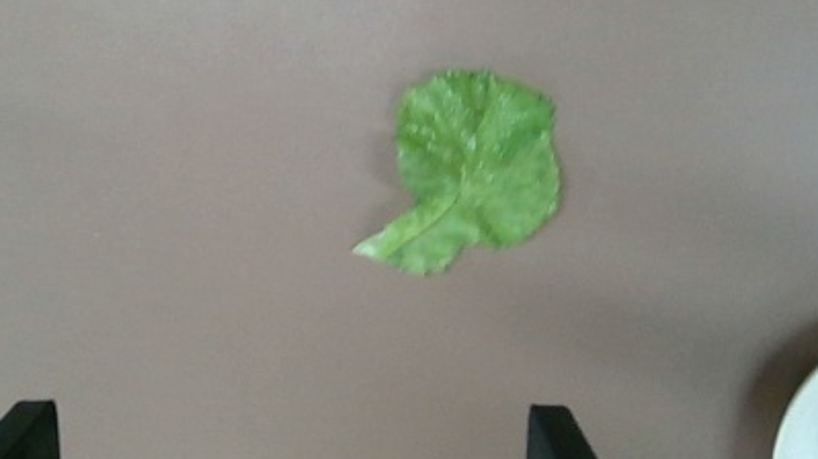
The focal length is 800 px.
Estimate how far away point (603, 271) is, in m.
0.558
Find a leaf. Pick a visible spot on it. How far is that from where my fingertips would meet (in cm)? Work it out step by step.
Where the fingertips would meet: at (292, 450), depth ~ 16.4 cm
Leaf: at (474, 132), depth ~ 55.5 cm
Forward = object depth - fingertip depth = 55.5 - 16.4 = 39.1 cm
Right of the fingertips ~ 10.2 cm
Down from the fingertips ~ -7.5 cm
Total distance = sqrt(forward**2 + right**2 + down**2) = sqrt(39.1**2 + 10.2**2 + (-7.5)**2) = 41.1 cm
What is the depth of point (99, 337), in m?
0.633
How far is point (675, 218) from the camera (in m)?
0.545
